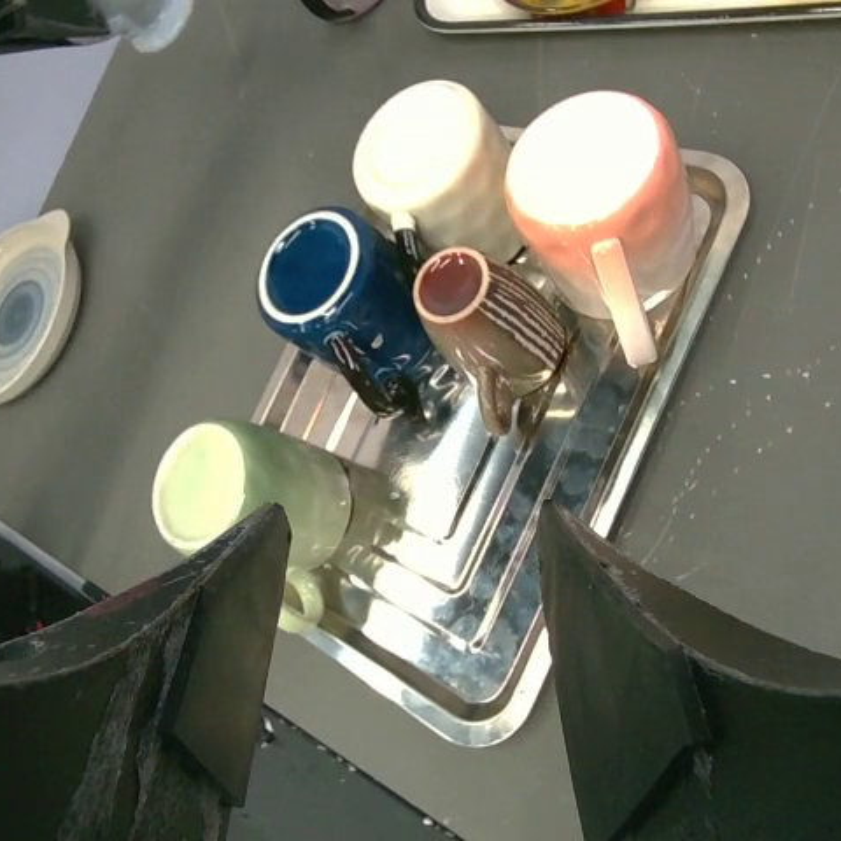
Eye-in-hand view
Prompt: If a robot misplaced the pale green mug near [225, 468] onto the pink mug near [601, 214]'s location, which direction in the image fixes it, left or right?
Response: Left.

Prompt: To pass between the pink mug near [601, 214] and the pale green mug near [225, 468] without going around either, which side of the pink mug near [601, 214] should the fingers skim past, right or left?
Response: Left.

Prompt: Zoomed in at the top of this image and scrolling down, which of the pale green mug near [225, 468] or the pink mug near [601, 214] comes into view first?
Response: The pink mug.

